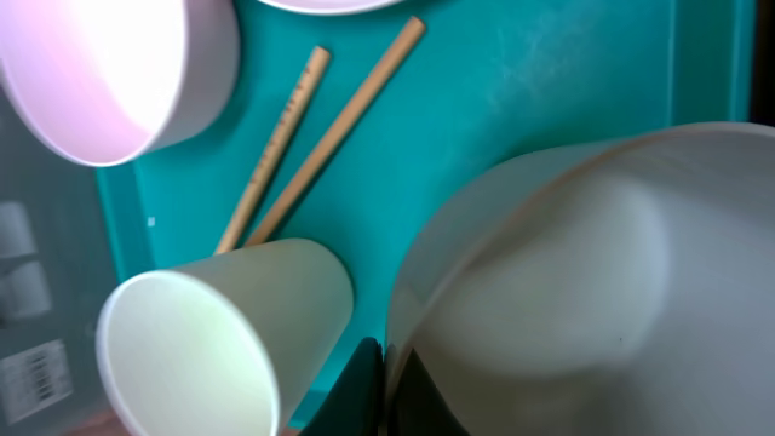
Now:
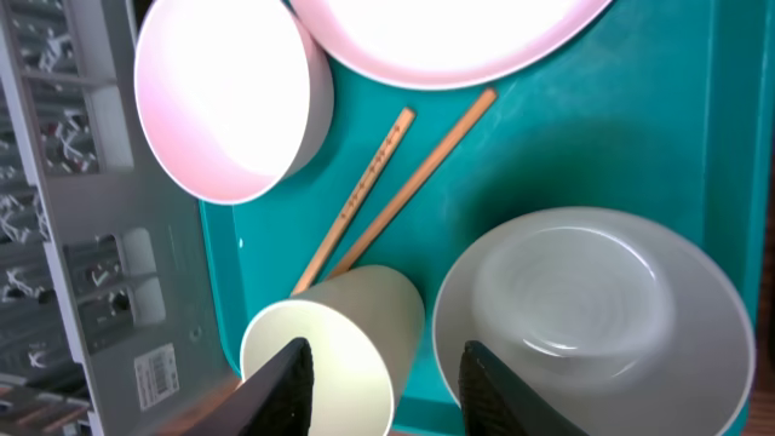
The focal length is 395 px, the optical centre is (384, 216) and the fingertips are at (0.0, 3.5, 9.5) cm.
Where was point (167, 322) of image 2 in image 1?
[53, 315]
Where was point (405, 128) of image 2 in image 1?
[319, 71]
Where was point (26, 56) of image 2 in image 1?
out of view
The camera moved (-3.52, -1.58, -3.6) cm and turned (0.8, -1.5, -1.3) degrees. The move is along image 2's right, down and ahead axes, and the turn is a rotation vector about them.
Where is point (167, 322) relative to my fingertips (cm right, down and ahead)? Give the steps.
Match in image 1: (53, 315)
Lens distortion: small
Corrected for the turn = (53, 315) rotated by (-0.8, 1.5, 1.3) degrees = (67, 311)
Parallax in x = 67 - 167 = -100 px
Pixels from centre = 67 - 384 = -317 px
Depth = (focal length * move right - pixels from centre * move ahead) / parallax = (395 * (-3.52) - (-317) * (-3.6)) / (-100) = (-1390.4 - 1141.2) / (-100) = -2531.6 / (-100) = 25.3 cm
Right of the camera = (x - centre x) * depth / focal length = (167 - 384) * 25.3 / 395 = -13.9 cm
Down from the camera = (y - centre y) * depth / focal length = (322 - 216) * 25.3 / 395 = 6.8 cm
From the fingertips = (right, down, depth) - fingertips = (-13.9, 6.8, 25.3) - (0.0, 3.5, 9.5) = (-13.9, 3.3, 15.8) cm
Would closing now pinch that exact spot? no
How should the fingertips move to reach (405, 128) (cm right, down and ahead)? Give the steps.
Match in image 1: (319, 71)
Lens distortion: small
Corrected for the turn = (319, 71) rotated by (-0.8, 1.5, 1.3) degrees = (333, 76)
Parallax in x = 333 - 405 = -72 px
Pixels from centre = 333 - 384 = -51 px
Depth = (focal length * move right - pixels from centre * move ahead) / parallax = (395 * (-3.52) - (-51) * (-3.6)) / (-72) = (-1390.4 - 183.6) / (-72) = -1574 / (-72) = 21.9 cm
Right of the camera = (x - centre x) * depth / focal length = (405 - 384) * 21.9 / 395 = 1.2 cm
Down from the camera = (y - centre y) * depth / focal length = (128 - 216) * 21.9 / 395 = -4.9 cm
From the fingertips = (right, down, depth) - fingertips = (1.2, -4.9, 21.9) - (0.0, 3.5, 9.5) = (1.2, -8.4, 12.4) cm
Would closing now pinch that exact spot? no
